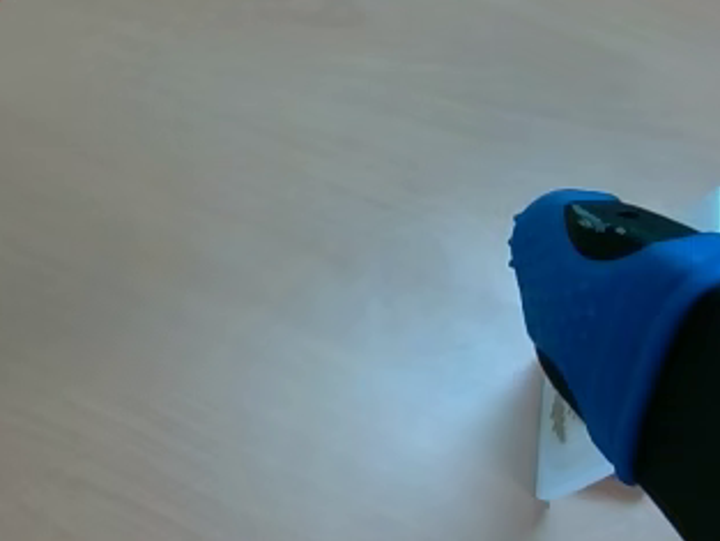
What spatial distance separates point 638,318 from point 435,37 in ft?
1.065

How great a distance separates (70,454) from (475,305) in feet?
0.515

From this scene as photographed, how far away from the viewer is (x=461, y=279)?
0.353 metres

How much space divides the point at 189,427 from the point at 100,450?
3.2 centimetres

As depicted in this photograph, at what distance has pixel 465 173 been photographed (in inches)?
14.70

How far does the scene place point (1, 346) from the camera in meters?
0.314

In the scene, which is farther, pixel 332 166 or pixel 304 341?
pixel 332 166

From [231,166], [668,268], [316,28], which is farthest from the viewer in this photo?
[316,28]

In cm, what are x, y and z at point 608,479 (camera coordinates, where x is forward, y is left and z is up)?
(32.8, -8.3, -7.1)

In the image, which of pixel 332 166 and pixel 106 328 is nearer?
pixel 106 328

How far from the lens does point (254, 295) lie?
0.338 m

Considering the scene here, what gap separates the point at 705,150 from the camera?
395mm

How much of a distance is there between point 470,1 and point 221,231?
16.4cm

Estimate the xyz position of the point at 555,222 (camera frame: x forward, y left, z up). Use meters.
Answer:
(0.109, -0.022, 0.006)

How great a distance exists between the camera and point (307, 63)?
0.387 m

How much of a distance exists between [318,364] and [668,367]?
24.1 centimetres

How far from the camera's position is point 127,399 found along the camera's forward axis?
0.314 metres

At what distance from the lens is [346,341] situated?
13.21 inches

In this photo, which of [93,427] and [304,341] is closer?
[93,427]

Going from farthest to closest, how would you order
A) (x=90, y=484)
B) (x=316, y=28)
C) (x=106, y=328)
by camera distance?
(x=316, y=28) → (x=106, y=328) → (x=90, y=484)

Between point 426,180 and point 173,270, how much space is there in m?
0.109

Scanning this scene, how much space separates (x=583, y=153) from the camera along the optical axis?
386 mm

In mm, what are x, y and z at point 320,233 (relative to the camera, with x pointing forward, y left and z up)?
(352, 16, 15)
